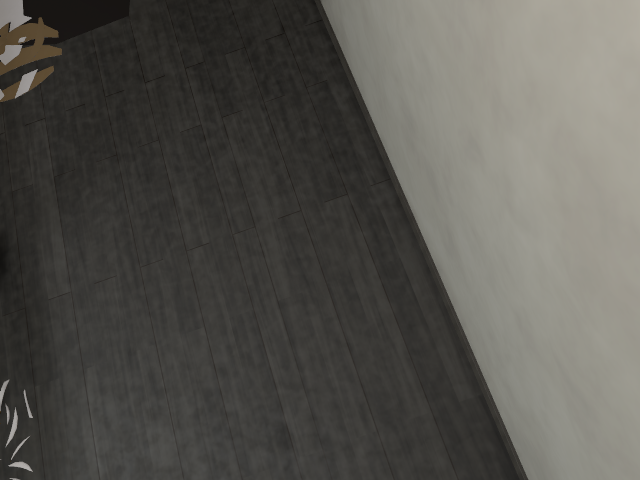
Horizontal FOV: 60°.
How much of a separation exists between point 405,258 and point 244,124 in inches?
36.96

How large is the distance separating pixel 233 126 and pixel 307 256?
0.71 m

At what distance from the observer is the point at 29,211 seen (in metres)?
2.44

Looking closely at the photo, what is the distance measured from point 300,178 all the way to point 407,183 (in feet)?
1.67

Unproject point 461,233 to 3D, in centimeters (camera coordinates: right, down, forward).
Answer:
(38.2, -1.8, 149.5)

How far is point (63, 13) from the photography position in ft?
9.32

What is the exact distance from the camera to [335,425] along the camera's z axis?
1.95 metres

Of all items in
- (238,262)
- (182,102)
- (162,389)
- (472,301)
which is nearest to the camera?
(472,301)

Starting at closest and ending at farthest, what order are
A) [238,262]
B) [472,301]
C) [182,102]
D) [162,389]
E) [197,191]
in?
[472,301] < [162,389] < [238,262] < [197,191] < [182,102]

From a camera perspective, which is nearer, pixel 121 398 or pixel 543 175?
pixel 543 175

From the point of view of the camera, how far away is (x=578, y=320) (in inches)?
36.59

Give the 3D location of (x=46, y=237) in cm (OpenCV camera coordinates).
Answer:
(-117.4, -1.1, 237.8)

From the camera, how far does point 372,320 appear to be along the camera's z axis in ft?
6.78

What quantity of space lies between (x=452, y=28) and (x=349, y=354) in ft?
4.26

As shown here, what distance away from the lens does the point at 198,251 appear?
7.418 ft

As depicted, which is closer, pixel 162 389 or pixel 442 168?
pixel 442 168

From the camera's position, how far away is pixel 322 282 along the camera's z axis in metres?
2.15

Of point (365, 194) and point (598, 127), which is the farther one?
point (365, 194)

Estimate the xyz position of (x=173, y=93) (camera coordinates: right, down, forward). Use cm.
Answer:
(-67.8, -67.8, 256.6)

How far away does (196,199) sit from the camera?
234.9cm

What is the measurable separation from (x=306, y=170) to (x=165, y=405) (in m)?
1.08

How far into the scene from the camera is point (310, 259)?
7.170 ft

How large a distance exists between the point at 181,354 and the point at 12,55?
1824 millimetres
